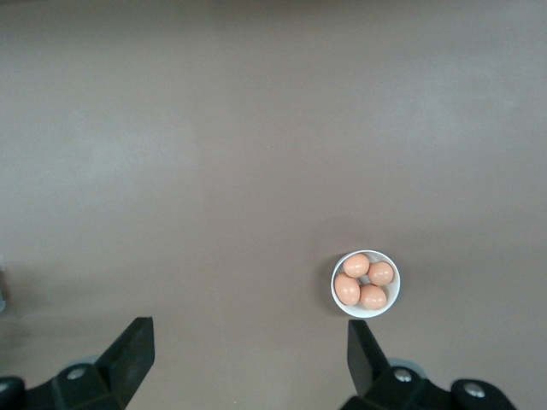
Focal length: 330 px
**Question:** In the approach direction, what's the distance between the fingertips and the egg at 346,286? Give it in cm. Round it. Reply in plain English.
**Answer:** Roughly 38 centimetres.

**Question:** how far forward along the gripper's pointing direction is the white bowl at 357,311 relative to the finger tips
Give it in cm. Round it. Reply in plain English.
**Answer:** Something like 38 centimetres.

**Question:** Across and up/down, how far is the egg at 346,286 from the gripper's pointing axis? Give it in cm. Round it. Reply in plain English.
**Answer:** The gripper should go 13 centimetres to the right and 12 centimetres down.

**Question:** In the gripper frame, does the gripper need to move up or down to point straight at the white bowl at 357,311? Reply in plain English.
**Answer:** Move down.

